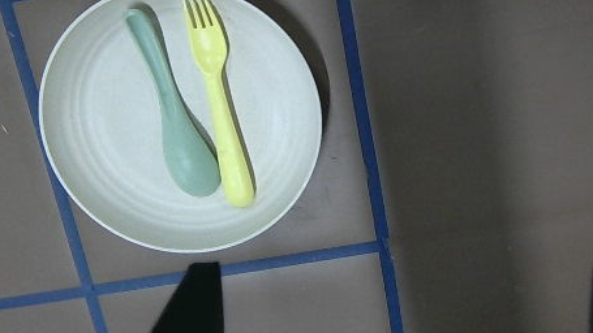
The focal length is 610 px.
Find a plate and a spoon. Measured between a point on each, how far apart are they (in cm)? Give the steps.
Plate: at (98, 98), depth ≈ 45.5 cm
Spoon: at (190, 160), depth ≈ 45.6 cm
Difference in the image plane ≈ 8.3 cm
Depth difference = 45.6 − 45.5 = 0.1 cm
Total distance = √(difference in the image plane² + depth difference²) = √(8.3² + 0.1²) = 8.3 cm
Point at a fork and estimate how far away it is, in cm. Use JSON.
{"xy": [207, 42], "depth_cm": 43.6}
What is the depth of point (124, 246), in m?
0.490
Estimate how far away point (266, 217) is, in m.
0.464
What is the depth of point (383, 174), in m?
0.474
